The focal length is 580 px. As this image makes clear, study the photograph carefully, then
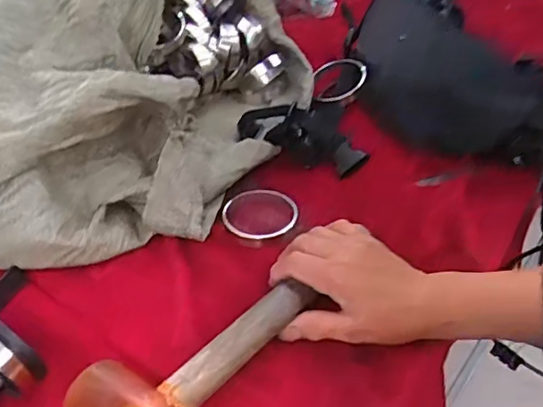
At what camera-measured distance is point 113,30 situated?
0.598 meters

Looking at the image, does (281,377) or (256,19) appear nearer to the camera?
(281,377)

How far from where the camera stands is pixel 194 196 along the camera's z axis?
1.769ft

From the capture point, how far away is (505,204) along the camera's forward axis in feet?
1.925

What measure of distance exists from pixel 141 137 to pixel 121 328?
0.682 feet

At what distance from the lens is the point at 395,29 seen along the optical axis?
2.769 ft

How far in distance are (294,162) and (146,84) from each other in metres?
0.180

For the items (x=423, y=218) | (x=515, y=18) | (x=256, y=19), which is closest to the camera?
(x=423, y=218)

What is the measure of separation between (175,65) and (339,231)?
1.091 ft

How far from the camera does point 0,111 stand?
513 mm

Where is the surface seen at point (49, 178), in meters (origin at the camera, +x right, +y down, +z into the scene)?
(-0.203, -0.023, 0.527)

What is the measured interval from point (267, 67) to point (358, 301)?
356mm

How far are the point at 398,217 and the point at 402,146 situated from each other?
0.415 feet

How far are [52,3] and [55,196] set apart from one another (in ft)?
0.931

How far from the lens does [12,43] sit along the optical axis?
63.1 cm

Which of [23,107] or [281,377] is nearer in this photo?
[281,377]

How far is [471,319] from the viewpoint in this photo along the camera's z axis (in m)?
0.443

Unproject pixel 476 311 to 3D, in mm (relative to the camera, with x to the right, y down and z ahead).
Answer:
(155, 81, 444)

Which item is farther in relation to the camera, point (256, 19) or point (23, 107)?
point (256, 19)

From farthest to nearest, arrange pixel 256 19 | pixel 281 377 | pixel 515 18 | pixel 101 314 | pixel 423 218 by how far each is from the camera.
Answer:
pixel 515 18, pixel 256 19, pixel 423 218, pixel 101 314, pixel 281 377

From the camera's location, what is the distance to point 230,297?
0.508 meters

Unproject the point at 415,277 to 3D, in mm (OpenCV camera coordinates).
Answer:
(113, 58, 461)

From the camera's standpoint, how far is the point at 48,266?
51.6 cm
